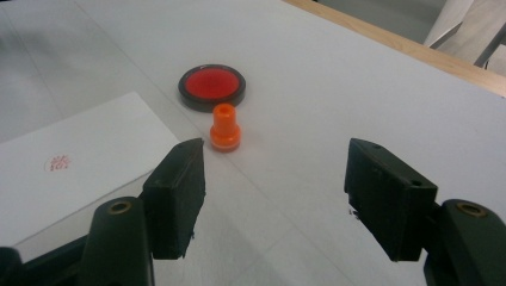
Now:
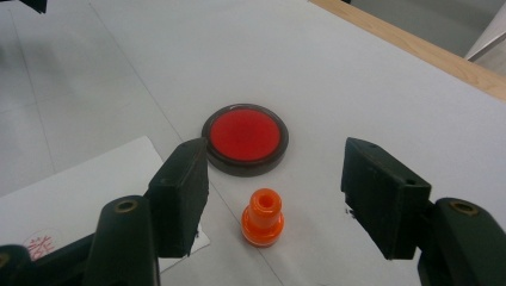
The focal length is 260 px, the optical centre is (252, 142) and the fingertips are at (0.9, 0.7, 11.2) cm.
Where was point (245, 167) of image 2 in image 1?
[212, 103]
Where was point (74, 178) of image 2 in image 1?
[80, 121]
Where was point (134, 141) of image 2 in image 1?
[125, 95]
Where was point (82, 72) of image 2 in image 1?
[76, 51]
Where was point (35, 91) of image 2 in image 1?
[37, 66]
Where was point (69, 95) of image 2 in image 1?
[67, 68]
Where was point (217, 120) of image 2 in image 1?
[190, 76]
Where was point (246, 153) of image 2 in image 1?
[213, 94]
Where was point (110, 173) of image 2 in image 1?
[109, 117]
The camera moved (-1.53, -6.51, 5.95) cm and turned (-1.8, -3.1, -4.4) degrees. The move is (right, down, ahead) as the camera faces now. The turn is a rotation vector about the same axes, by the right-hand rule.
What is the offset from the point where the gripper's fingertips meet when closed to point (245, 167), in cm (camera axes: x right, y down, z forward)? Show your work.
In image 1: (212, 103)
Lens distortion: small
With the camera's turn undone = (212, 103) rotated by (1.8, 3.1, 4.4) degrees = (230, 92)
Parallax in y = 92 - 167 = -75 px
Pixels from centre = 92 - 142 = -50 px
Depth = (focal length * move down - pixels from centre * move ahead) / parallax = (260 * (-6.51) - (-50) * 5.95) / (-75) = (-1692.6 - (-297.5)) / (-75) = -1395.1 / (-75) = 18.6 cm
Right of the camera = (x - centre x) * depth / focal length = (245 - 252) * 18.6 / 260 = -0.5 cm
Down from the camera = (y - centre y) * depth / focal length = (167 - 142) * 18.6 / 260 = 1.8 cm
Offset = (right, down, depth) - fingertips = (-0.5, 1.8, 18.6) - (0.9, 0.7, 11.2) = (-1.4, 1.1, 7.4) cm
Would the fingertips close on that exact spot? no
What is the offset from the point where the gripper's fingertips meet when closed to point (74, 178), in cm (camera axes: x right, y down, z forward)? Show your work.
In image 1: (80, 121)
Lens distortion: small
With the camera's turn undone = (80, 121) rotated by (1.8, 3.1, 4.4) degrees = (101, 101)
Parallax in y = 101 - 178 = -77 px
Pixels from centre = 101 - 142 = -41 px
Depth = (focal length * move down - pixels from centre * move ahead) / parallax = (260 * (-6.51) - (-41) * 5.95) / (-77) = (-1692.6 - (-243.95)) / (-77) = -1448.65 / (-77) = 18.8 cm
Right of the camera = (x - centre x) * depth / focal length = (74 - 252) * 18.8 / 260 = -12.9 cm
Down from the camera = (y - centre y) * depth / focal length = (178 - 142) * 18.8 / 260 = 2.6 cm
Offset = (right, down, depth) - fingertips = (-12.9, 2.6, 18.8) - (0.9, 0.7, 11.2) = (-13.8, 1.9, 7.6) cm
Would the fingertips close on that exact spot? no
